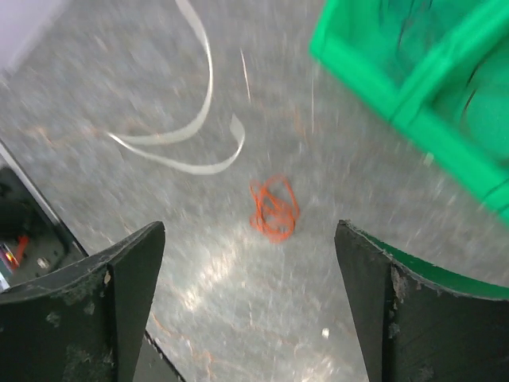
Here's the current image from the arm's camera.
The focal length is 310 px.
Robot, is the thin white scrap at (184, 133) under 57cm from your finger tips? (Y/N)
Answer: Y
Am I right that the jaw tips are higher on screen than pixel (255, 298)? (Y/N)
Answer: Y
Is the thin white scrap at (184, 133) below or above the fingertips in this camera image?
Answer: above
